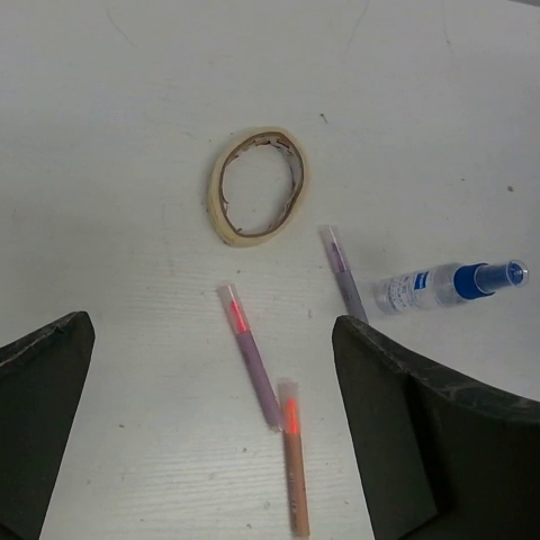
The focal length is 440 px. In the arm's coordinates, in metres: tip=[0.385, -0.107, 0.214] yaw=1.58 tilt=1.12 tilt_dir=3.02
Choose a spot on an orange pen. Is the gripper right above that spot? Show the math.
Orange pen: at (294, 456)
Spot straight below the gripper: (153, 349)
Gap right in the picture ≈ 0.109 m
Gap up in the picture ≈ -0.080 m
Picture right, in the arm's axes = (cos(yaw), sin(yaw)) = (cos(1.58), sin(1.58)) = (-0.009, 1.000)
Picture up, in the arm's axes = (-sin(yaw), cos(yaw)) = (-1.000, -0.009)
Move = gap right * picture right + gap up * picture up = 0.109 * (-0.009, 1.000) + (-0.080) * (-1.000, -0.009) = (0.079, 0.110) m
New position = tip + move = (0.385, -0.107) + (0.079, 0.110) = (0.464, 0.003) m
Distance to move = sqrt(0.079^2 + 0.110^2) = 0.135 m
Lined up (within 0.02 m)? 0.135 >= 0.02, so no
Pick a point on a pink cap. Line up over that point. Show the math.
Pink cap: at (249, 354)
Spot straight below the gripper: (153, 349)
Gap right in the picture ≈ 0.072 m
Gap up in the picture ≈ -0.003 m
Picture right, in the arm's axes = (cos(yaw), sin(yaw)) = (cos(1.58), sin(1.58)) = (-0.009, 1.000)
Picture up, in the arm's axes = (-sin(yaw), cos(yaw)) = (-1.000, -0.009)
Move = gap right * picture right + gap up * picture up = 0.072 * (-0.009, 1.000) + (-0.003) * (-1.000, -0.009) = (0.002, 0.072) m
New position = tip + move = (0.385, -0.107) + (0.002, 0.072) = (0.387, -0.035) m
Distance to move = sqrt(0.002^2 + 0.072^2) = 0.072 m
Already lined up (within 0.02 m)? 0.072 >= 0.02, so no
